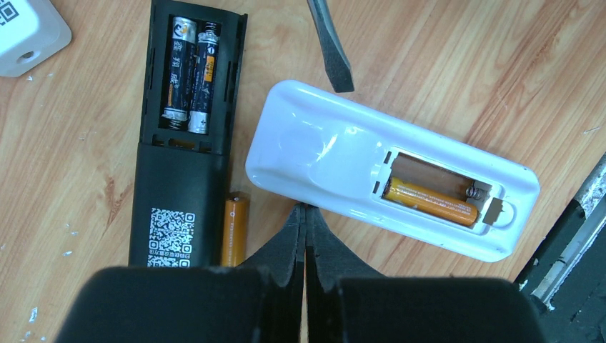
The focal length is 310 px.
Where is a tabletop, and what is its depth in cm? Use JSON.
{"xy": [429, 58], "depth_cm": 14.5}
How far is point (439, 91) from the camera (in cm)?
14.7
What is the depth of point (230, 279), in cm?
3.3
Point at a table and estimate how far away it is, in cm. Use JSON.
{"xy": [65, 156], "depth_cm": 14.2}
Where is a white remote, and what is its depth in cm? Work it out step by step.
Location: (336, 153)
Endpoints: (257, 126), (525, 224)
Apparent size = √((525 - 257)² + (224 - 126)²) = 285 px
Physical size ≈ 12.8 cm
Depth = focal length · physical size / apparent size = 310 · 12.8 / 285 = 13.9 cm
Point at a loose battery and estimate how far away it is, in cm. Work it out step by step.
Location: (234, 229)
Endpoints: (224, 228), (247, 230)
Apparent size = √((247 - 224)² + (230 - 228)²) = 23 px
Physical size ≈ 1.1 cm
Depth = focal length · physical size / apparent size = 310 · 1.1 / 23 = 14.8 cm
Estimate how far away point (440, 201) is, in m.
0.14
